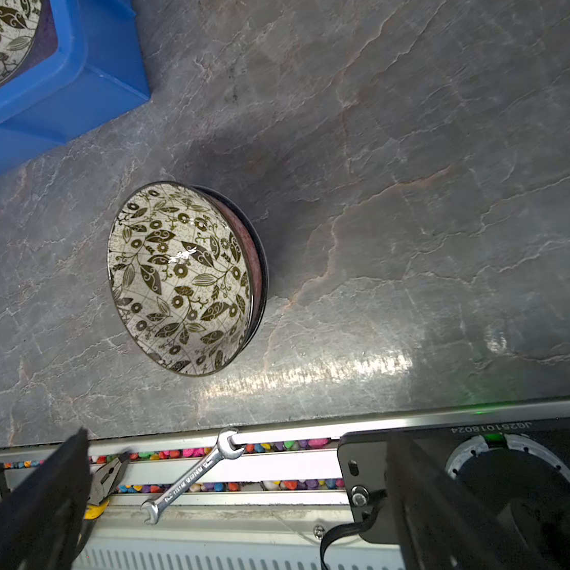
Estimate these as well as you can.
> Does 21 centimeters of forward motion overshoot the wrench at x=224, y=452, in terms of where the gripper's fingertips end up? Format: JSON
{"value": true}
> Must the bowl at x=186, y=262 go left or right to be in the horizontal centre of the picture? Format: JSON
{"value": "right"}
> If the robot picked up the bowl at x=186, y=262 and carried it over to the wrench at x=224, y=452, would it move up or down in the image? Format: JSON
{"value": "down"}
